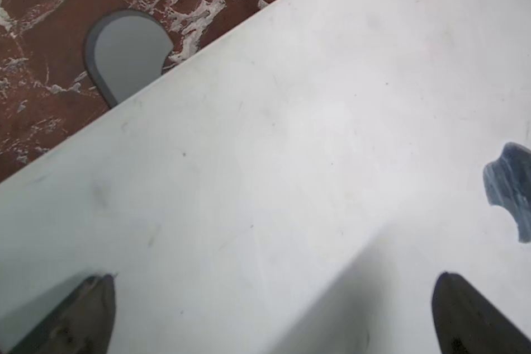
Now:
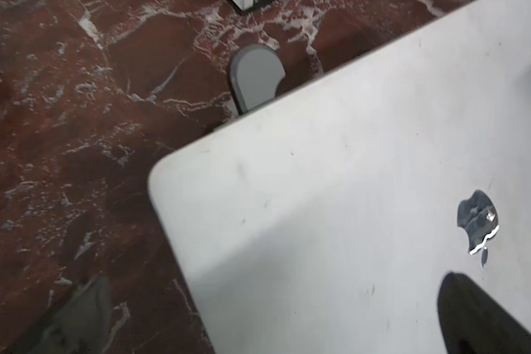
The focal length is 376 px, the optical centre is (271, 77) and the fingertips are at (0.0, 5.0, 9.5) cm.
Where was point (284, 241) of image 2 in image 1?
[190, 293]
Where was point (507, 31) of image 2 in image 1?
out of view
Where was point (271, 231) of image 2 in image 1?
[164, 281]
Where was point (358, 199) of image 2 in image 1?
[306, 198]
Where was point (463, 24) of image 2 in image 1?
out of view
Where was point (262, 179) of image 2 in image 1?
[139, 202]
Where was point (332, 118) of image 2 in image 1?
[242, 90]
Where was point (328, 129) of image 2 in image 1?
[238, 106]
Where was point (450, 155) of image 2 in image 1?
[448, 102]
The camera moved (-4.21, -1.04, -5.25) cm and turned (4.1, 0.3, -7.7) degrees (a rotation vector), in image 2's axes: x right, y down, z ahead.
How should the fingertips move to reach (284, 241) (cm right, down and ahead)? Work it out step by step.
Same point in image 1: (190, 293)
Lens distortion: small
Without the rotation = (190, 293) rotated by (-4.1, -0.3, 7.7) degrees = (153, 317)
Shift in x = 153 - 284 = -131 px
Pixels from centre = 153 - 271 = -118 px
Depth = (focal length × move right - pixels from centre × move ahead) / shift = (376 × (-4.21) - (-118) × (-5.25)) / (-131) = (-1582.96 - 619.5) / (-131) = -2202.46 / (-131) = 16.8 cm
Right of the camera ≈ 0.6 cm
Down from the camera ≈ 6.9 cm
Offset = (right, down, depth) - fingertips = (0.6, 6.9, 16.8) - (0.0, 5.0, 9.5) = (0.6, 1.9, 7.3) cm
Between the fingers? no
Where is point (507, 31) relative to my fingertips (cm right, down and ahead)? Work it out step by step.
Same point in image 1: out of view, so can't triangulate
Depth by eye ≈ 24.0 cm
Right of the camera = (x - centre x) × depth / focal length = (507 - 271) × 24.0 / 376 = 15.1 cm
Down from the camera = (y - centre y) × depth / focal length = (31 - 77) × 24.0 / 376 = -2.9 cm
Offset = (right, down, depth) - fingertips = (15.1, -2.9, 24.0) - (0.0, 5.0, 9.5) = (15.1, -7.9, 14.5) cm
Between the fingers? no
